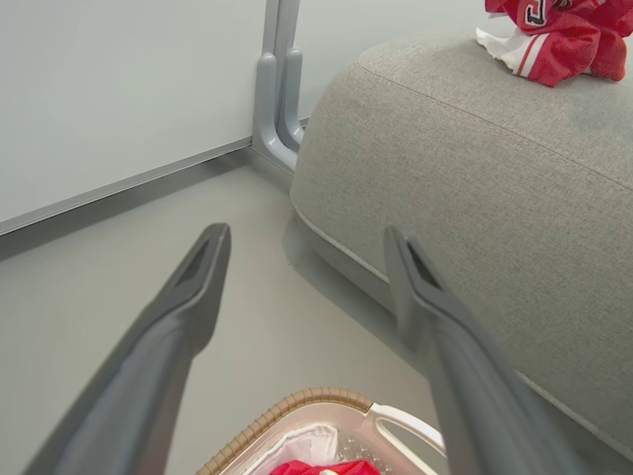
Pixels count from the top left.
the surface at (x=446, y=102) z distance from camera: 37 cm
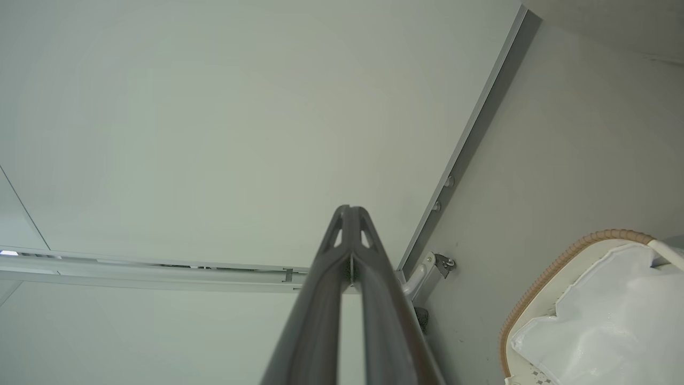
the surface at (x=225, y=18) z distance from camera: 47 cm
